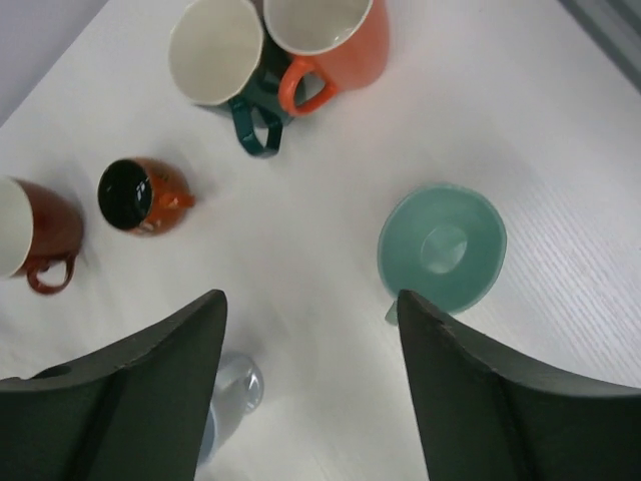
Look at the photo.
(1) Where along the depth axis is point (266, 422), counting from the camera?
Solution: Estimated at 39.3 cm.
(2) Any idea how far point (295, 136) is from the mint cup at (441, 248)?
Solution: About 17.3 cm, straight-line.
(3) Looking from the camera, how much further away is point (263, 172) than point (225, 399)?
Solution: About 7.8 cm further away.
(4) What depth does the camera see the mint cup at (441, 248) at?
Solution: Roughly 33.0 cm from the viewpoint.
(5) Along the camera's optical axis, how much farther is point (209, 238) than point (499, 31)?
Solution: Looks like 9.8 cm.
(6) Of point (295, 136) and point (85, 254), which one is farther from the camera?
Solution: That's point (85, 254).
